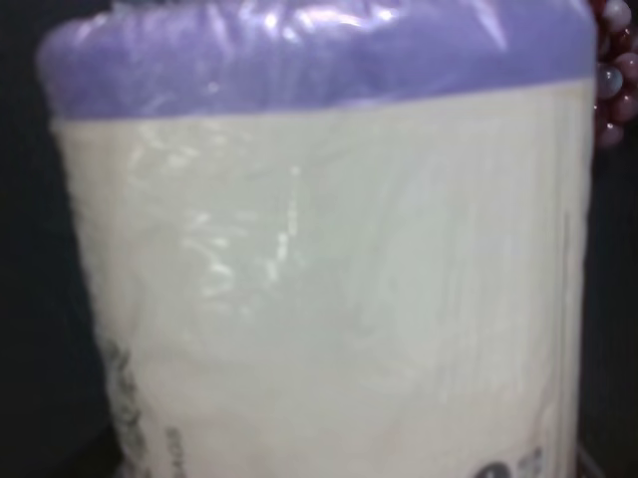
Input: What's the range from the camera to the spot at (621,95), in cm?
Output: about 33.7 centimeters
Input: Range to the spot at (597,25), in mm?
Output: about 333 millimeters
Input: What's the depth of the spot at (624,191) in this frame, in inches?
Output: about 15.1 inches
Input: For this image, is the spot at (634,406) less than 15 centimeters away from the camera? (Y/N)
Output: N
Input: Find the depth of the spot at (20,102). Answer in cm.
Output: about 33.1 centimeters
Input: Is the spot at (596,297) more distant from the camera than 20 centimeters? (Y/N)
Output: Y
